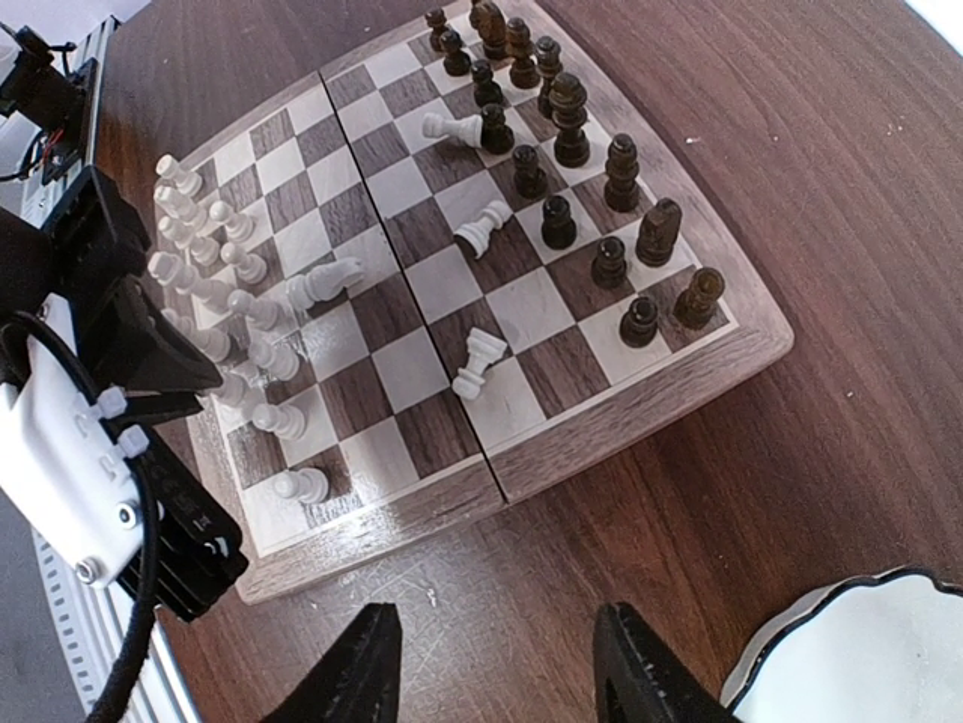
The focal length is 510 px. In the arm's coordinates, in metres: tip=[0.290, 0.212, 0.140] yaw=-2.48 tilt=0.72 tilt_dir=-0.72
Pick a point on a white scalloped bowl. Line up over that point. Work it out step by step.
White scalloped bowl: pixel (865, 648)
Where the gripper would land: (545, 561)
Error right in the picture ~ 0.142 m
Error up in the picture ~ -0.051 m
Picture right, in the arm's axes = (cos(yaw), sin(yaw)) = (cos(-2.48), sin(-2.48)) = (-0.789, -0.614)
Picture up, in the arm's axes = (-sin(yaw), cos(yaw)) = (0.614, -0.789)
Move = error right * picture right + error up * picture up = 0.142 * (-0.789, -0.614) + (-0.051) * (0.614, -0.789) = (-0.143, -0.047) m
Target = tip + move = (0.290, 0.212) + (-0.143, -0.047) = (0.147, 0.165) m
Length of the move = sqrt((-0.143)**2 + (-0.047)**2) = 0.151 m
Lined up to begin with (within 0.02 m)? 0.151 >= 0.02, so no
